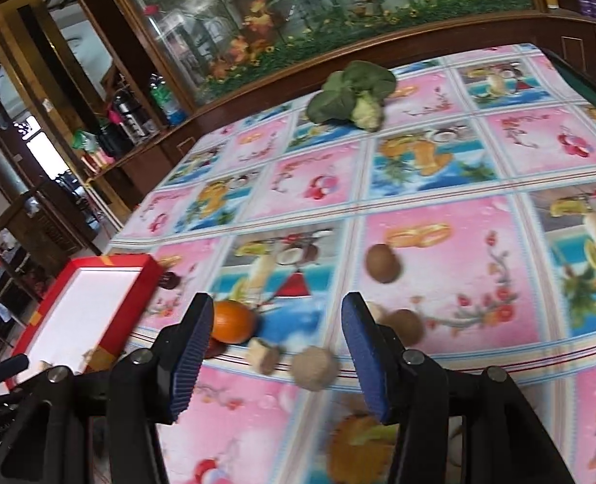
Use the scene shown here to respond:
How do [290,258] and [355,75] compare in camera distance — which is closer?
[290,258]

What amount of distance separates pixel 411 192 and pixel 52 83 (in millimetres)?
2412

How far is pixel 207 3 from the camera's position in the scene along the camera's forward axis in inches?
39.27

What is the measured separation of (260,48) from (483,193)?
1.276m

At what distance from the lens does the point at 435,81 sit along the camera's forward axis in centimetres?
37.5

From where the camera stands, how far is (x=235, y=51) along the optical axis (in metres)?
1.140

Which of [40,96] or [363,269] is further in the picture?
[40,96]

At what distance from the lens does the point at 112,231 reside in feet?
6.831

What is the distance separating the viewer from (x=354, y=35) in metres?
1.010

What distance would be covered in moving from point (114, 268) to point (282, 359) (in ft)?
1.041

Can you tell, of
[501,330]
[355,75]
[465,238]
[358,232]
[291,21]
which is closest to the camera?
[501,330]

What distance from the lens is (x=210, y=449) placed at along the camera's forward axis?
0.155m

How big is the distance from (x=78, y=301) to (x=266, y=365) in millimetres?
366

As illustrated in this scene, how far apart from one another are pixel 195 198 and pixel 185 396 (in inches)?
16.70

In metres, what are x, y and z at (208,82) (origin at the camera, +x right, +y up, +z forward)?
(-0.452, 0.816, 1.322)

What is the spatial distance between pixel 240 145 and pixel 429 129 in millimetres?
354

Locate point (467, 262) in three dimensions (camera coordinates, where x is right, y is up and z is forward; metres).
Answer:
(0.116, -0.015, 0.179)

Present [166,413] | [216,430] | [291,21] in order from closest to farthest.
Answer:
[166,413] → [216,430] → [291,21]

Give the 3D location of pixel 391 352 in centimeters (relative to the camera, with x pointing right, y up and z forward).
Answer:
(2.8, -3.3, 8.2)

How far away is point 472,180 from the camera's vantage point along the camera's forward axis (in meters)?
0.227

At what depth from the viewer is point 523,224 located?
6.83 inches

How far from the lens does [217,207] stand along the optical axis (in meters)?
0.397
